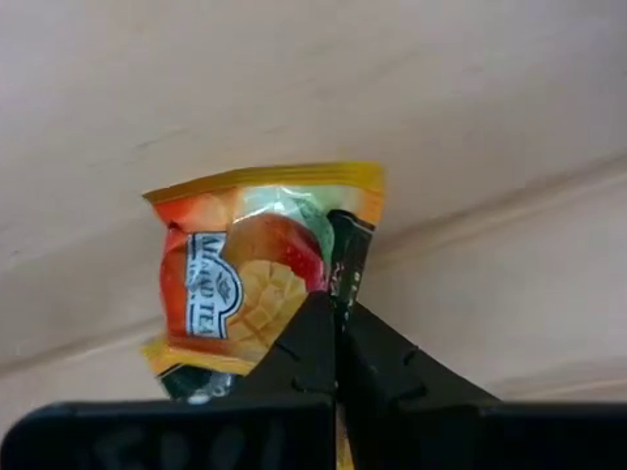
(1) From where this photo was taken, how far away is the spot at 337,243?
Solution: Approximately 4.2 in.
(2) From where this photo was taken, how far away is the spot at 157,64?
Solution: Approximately 4.3 in.
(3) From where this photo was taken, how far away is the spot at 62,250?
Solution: Approximately 5.0 in.
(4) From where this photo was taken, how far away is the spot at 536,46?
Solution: Approximately 4.1 in.
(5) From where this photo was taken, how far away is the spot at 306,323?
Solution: Approximately 3.4 in.
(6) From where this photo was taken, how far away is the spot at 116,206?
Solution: Approximately 4.8 in.
